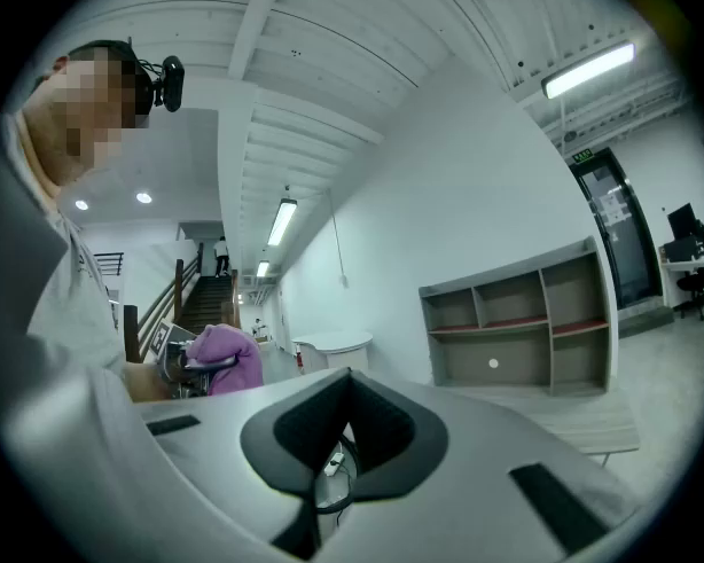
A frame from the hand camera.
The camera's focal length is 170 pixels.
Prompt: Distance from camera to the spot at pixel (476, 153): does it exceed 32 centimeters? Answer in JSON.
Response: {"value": true}

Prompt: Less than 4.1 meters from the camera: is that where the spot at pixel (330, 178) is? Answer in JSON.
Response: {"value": true}

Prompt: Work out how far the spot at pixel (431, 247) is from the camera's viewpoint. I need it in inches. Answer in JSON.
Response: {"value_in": 40.5}

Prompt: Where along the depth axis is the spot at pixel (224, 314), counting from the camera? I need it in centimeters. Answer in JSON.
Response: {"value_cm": 191.2}

